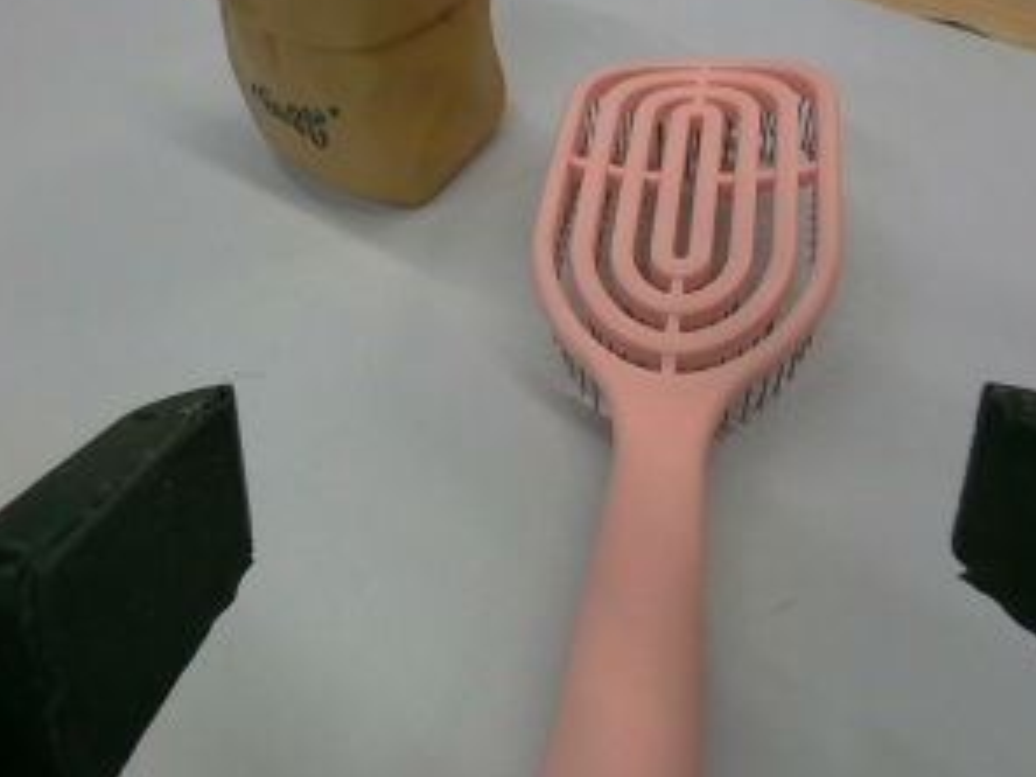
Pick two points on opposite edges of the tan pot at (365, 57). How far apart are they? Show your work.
Real size ≈ 7.8 cm
Edges: (236, 75), (502, 75)
Size in pixels = 502 − 236 = 266 px
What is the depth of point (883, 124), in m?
0.249
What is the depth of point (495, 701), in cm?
16.1
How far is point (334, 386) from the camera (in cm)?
20.7
